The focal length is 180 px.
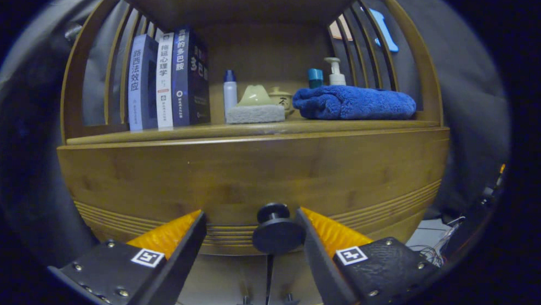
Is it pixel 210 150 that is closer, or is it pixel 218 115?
pixel 210 150

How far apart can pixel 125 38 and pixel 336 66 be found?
519 millimetres

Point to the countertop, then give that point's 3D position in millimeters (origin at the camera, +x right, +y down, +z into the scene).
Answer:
(248,130), at (-17, -20, 139)

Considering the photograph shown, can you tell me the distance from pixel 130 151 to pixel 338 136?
17.4 centimetres

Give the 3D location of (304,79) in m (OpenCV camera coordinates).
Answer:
(0.106, -0.245, 0.483)

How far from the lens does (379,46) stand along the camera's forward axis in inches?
11.01

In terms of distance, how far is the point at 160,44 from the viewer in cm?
26.3

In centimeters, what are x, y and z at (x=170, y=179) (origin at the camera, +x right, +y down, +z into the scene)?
(-8.1, 2.6, 12.8)

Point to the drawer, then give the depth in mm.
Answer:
(254, 182), 137 mm

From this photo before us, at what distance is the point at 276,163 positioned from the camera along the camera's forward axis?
13.5cm

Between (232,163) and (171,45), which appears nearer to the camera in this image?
(232,163)

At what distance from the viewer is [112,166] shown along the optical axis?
11.7 centimetres

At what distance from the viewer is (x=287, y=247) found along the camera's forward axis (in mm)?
119

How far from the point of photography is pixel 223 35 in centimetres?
41.7

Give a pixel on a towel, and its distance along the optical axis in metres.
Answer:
[354,102], 0.200 metres

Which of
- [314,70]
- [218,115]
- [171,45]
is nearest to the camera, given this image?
[171,45]

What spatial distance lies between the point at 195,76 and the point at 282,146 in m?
0.319

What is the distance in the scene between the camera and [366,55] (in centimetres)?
33.5

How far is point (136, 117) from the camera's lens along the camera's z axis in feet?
0.887
